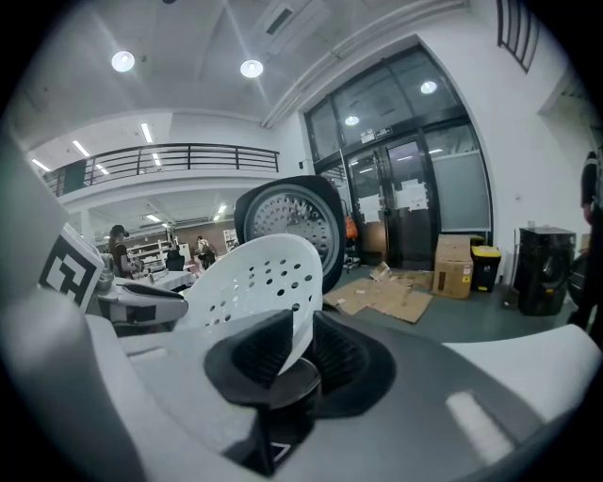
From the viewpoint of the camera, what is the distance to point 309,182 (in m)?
0.251

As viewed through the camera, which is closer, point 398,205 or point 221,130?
point 398,205

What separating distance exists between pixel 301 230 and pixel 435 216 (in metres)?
2.695

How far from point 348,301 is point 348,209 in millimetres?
2055

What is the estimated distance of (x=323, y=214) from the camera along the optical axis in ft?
0.873

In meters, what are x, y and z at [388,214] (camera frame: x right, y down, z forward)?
(1.627, -0.549, 2.474)

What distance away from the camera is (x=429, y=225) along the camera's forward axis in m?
1.950

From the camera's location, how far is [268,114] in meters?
3.376

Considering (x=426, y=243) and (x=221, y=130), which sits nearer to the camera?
(x=426, y=243)

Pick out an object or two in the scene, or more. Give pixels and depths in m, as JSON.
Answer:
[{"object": "tray", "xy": [255, 277], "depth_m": 0.191}]

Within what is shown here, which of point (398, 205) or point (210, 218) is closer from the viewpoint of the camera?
point (398, 205)

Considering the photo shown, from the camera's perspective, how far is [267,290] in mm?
173

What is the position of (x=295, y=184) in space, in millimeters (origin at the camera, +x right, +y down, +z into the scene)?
(-16, -112, 264)

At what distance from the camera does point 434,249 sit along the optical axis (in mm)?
1934

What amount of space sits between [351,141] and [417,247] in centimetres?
256.0

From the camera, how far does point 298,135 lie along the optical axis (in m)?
3.391

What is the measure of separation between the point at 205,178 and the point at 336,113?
3478mm

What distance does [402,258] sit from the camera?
95.45 inches
